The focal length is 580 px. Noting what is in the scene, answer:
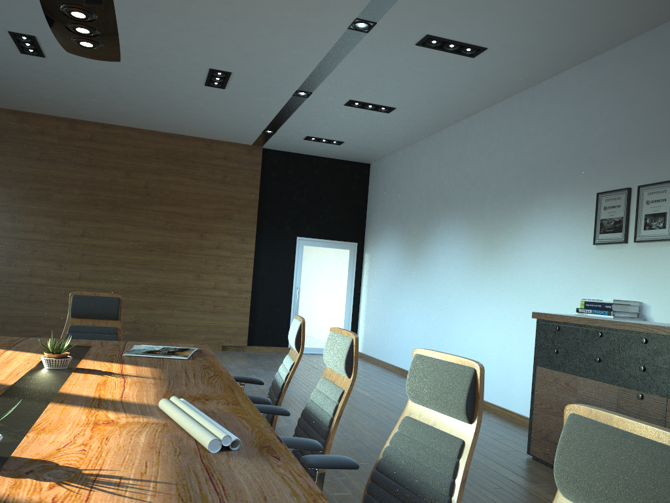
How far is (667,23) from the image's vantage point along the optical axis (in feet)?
15.8

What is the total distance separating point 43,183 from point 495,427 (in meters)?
7.86

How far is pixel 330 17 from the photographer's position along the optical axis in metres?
5.19

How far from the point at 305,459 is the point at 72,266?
28.0 feet

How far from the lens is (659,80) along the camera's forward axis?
4826 mm

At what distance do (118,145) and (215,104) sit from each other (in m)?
2.55

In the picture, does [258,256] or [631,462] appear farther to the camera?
[258,256]

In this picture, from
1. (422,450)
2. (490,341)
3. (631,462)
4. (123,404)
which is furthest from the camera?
(490,341)

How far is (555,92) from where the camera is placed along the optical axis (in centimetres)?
610

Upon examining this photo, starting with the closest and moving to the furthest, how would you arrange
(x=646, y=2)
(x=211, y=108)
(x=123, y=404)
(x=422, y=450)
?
(x=422, y=450) → (x=123, y=404) → (x=646, y=2) → (x=211, y=108)

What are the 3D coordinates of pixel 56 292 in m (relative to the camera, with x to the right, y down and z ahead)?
(-4.55, 0.23, 9.47)

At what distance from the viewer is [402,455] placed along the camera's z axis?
210 cm

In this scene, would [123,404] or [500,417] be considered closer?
[123,404]

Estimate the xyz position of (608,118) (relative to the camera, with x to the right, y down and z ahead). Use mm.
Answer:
(2523, -1471, 5353)

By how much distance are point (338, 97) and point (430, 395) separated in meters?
6.01

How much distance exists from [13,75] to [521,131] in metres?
6.44

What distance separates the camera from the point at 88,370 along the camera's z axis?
9.78 ft

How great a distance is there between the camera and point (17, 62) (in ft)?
23.0

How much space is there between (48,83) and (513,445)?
23.9ft

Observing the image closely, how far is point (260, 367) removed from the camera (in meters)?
8.78

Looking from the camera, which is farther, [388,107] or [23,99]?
[23,99]

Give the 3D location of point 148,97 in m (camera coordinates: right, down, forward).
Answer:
(-2.57, -2.50, 8.01)

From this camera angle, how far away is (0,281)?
9.22 m
